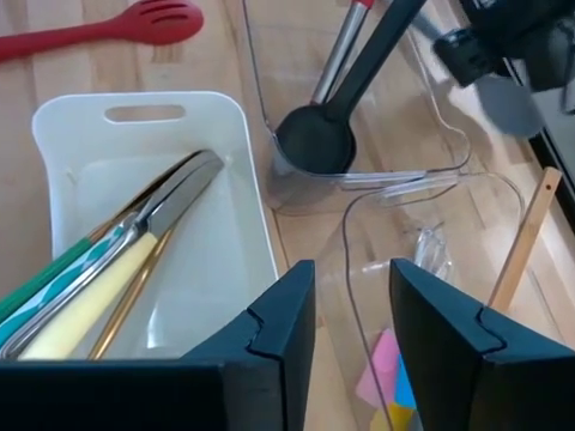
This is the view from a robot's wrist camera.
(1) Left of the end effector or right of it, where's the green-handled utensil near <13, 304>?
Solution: The answer is left.
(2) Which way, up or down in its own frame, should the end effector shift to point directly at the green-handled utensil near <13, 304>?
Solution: You'd move down.
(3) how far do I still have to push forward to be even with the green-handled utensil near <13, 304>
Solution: About 0.084 meters, forward only.
